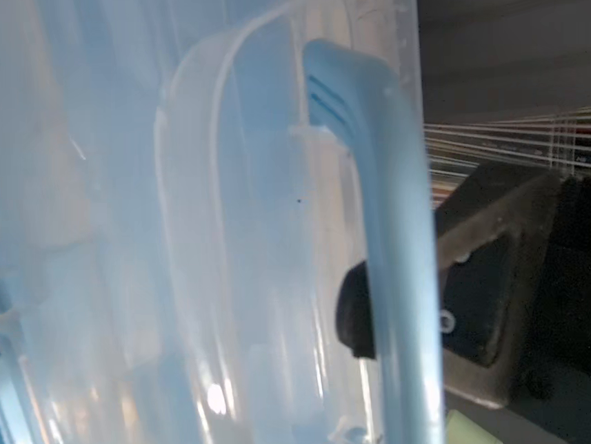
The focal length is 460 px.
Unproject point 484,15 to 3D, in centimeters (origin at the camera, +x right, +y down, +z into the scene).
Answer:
(19.0, -20.5, 55.7)

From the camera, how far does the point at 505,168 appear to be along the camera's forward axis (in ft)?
0.502

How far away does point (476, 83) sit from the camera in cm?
57.8

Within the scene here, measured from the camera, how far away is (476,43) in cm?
56.8

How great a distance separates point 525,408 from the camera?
0.157 meters

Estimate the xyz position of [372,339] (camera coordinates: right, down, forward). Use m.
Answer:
(0.016, 0.025, 0.112)

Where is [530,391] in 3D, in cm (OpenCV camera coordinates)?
(6.5, 4.6, 15.7)

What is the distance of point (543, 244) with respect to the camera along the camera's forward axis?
0.159 m

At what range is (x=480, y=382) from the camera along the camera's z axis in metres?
0.149

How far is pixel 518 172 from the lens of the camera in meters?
0.150

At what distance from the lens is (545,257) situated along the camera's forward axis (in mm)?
163

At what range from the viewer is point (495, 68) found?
56.7 cm
